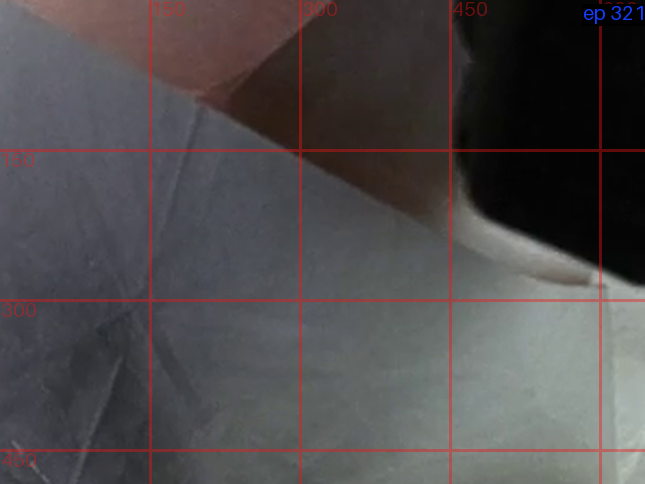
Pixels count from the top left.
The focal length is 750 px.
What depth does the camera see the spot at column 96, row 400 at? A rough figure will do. 11cm
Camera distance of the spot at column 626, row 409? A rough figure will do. 10cm
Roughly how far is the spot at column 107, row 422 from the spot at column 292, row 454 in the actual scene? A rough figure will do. 3cm
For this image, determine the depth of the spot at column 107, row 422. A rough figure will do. 11cm
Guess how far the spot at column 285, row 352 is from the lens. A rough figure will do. 11cm
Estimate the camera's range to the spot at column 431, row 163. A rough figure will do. 11cm
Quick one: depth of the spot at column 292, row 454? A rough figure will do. 10cm
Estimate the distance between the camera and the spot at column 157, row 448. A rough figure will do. 11cm
